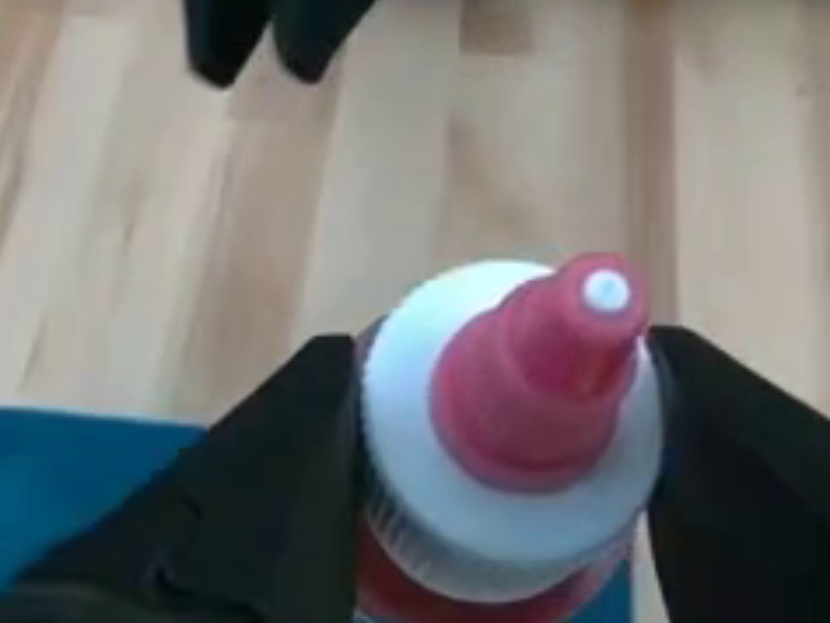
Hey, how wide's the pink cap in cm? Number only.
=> 1.4
